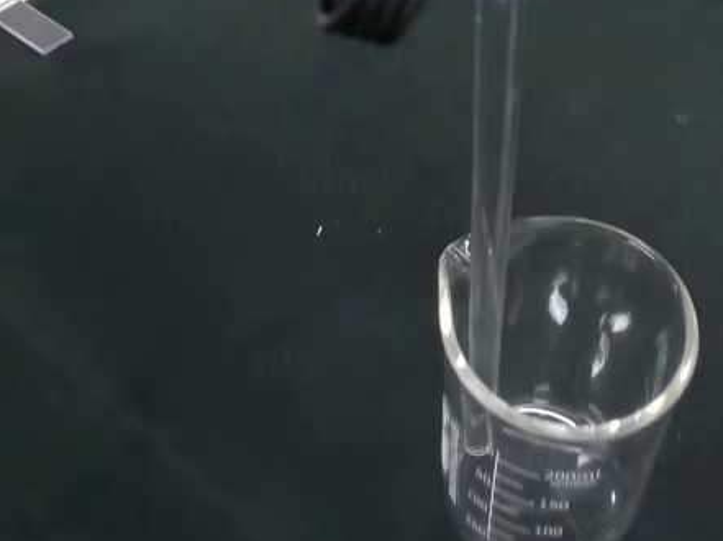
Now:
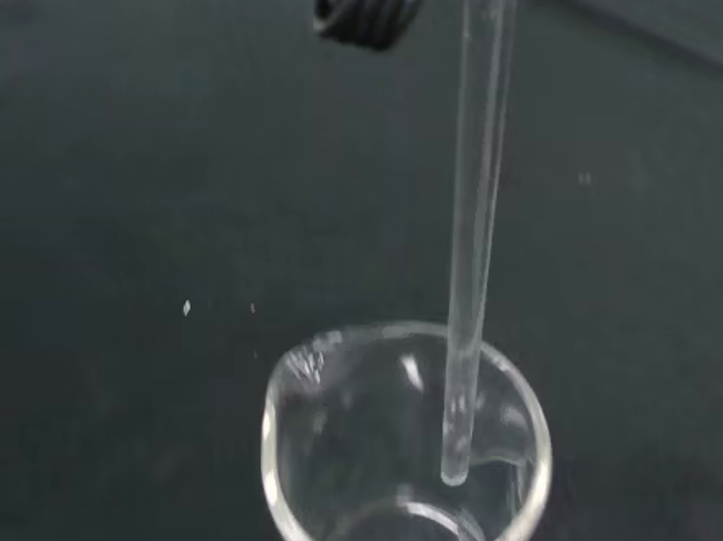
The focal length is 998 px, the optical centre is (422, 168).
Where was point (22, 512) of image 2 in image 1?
[185, 403]
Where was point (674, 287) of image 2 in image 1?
out of view
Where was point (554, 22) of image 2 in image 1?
out of view
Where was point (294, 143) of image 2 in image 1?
[404, 86]
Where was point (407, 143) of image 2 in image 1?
[510, 86]
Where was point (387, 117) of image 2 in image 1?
[490, 63]
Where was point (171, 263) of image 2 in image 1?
[300, 191]
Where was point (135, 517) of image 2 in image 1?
[287, 408]
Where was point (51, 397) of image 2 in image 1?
[202, 306]
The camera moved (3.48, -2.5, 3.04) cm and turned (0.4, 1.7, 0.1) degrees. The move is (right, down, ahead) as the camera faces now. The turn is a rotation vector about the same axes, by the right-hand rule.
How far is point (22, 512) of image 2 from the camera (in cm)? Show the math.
Same point in image 1: (185, 403)
Lens distortion: small
Corrected for the turn = (185, 403) rotated by (-0.4, -1.7, -0.1) degrees = (153, 413)
Disparity in x = 153 − 22 = 131 px
Pixels from centre = 153 − 422 = -269 px
Depth = (focal length × move right − pixels from centre × move ahead) / disparity = (998 × 3.48 − (-269) × 3.04) / 131 = (3473.04 − (-817.76)) / 131 = 4290.8 / 131 = 32.8 cm
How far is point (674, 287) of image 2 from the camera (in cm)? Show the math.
Same point in image 1: out of view, so can't triangulate
Depth by eye ≈ 39.7 cm
